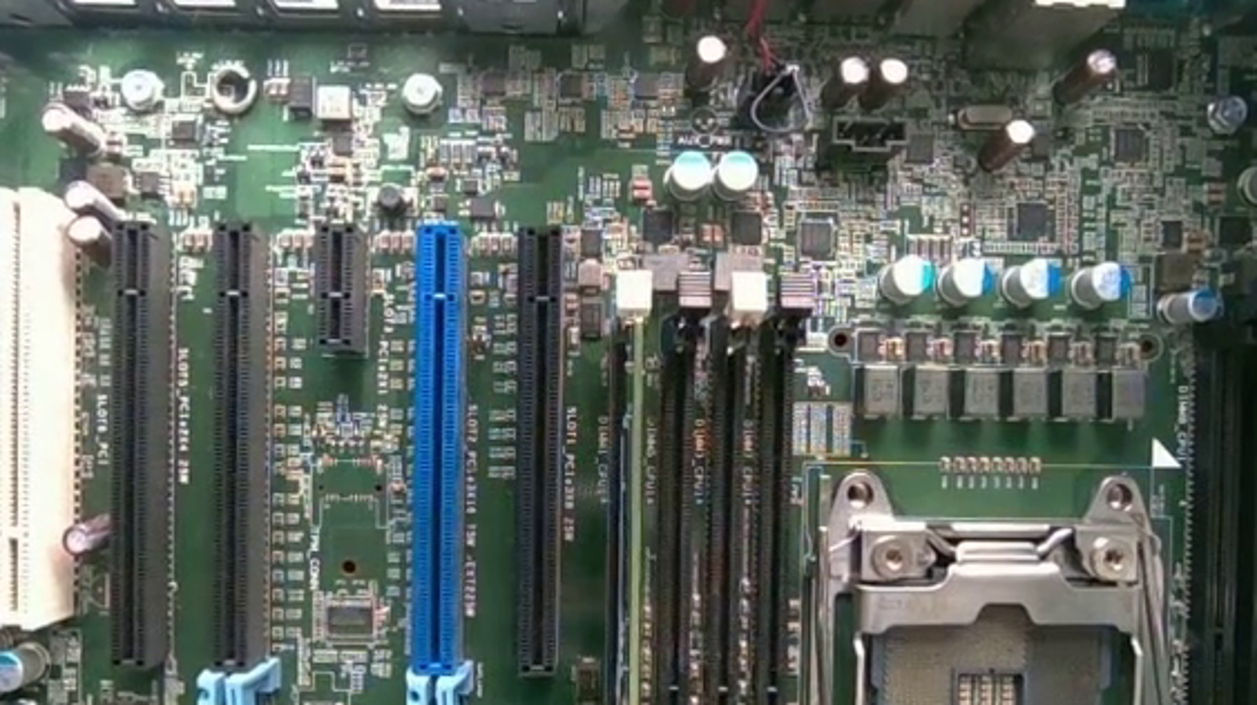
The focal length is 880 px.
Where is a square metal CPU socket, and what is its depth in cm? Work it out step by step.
Location: (985, 686)
Opposite edges: (857, 679), (1143, 674)
Size in pixels = √((1143 - 857)² + (679 - 674)²) = 286 px
True size ≈ 6.2 cm
Distance = focal length × true size / size in pixels = 880 × 6.2 / 286 = 19.1 cm
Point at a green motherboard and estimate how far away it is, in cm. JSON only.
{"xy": [351, 552], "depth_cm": 18.5}
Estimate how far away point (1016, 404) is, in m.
0.181
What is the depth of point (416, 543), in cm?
17.6
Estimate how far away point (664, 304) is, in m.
0.181
